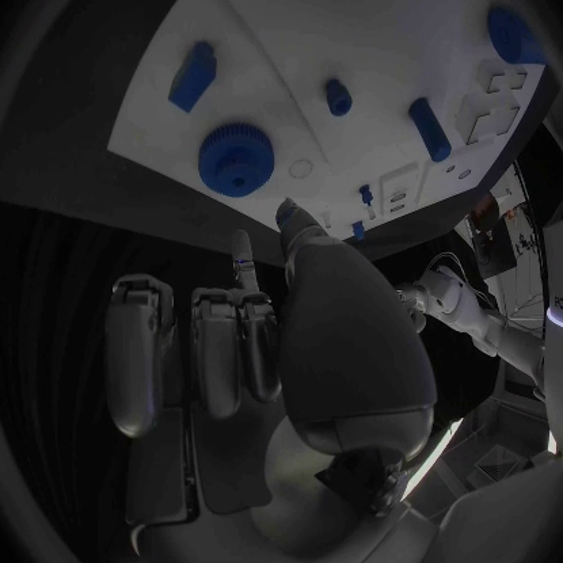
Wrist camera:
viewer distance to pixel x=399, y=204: 0.245 meters
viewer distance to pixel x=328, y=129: 0.109 meters
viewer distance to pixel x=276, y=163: 0.152 meters
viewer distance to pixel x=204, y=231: 0.244 meters
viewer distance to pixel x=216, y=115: 0.097 meters
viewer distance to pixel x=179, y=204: 0.177 meters
